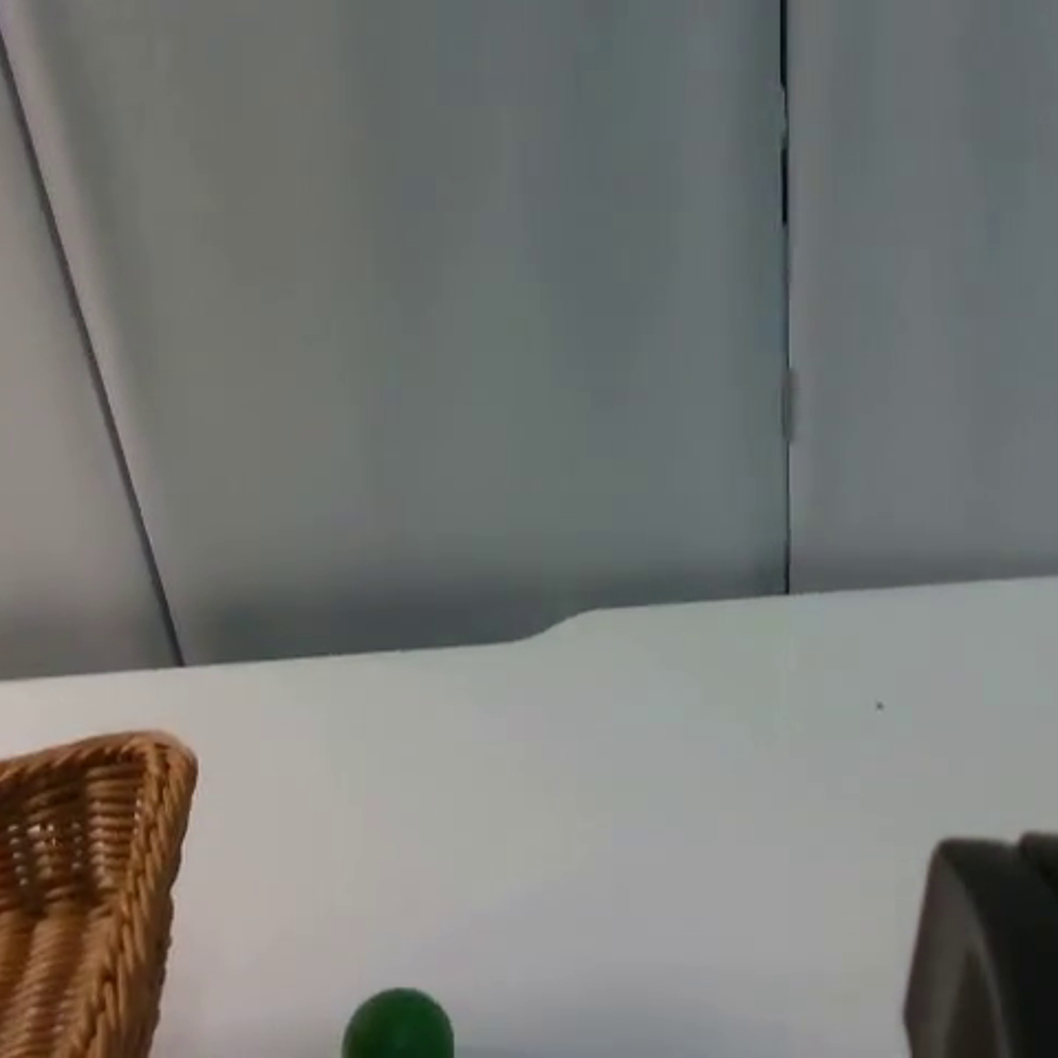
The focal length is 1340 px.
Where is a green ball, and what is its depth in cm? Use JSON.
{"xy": [397, 1023], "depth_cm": 52.6}
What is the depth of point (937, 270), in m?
0.763
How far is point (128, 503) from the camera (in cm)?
86.8
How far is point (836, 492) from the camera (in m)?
0.842
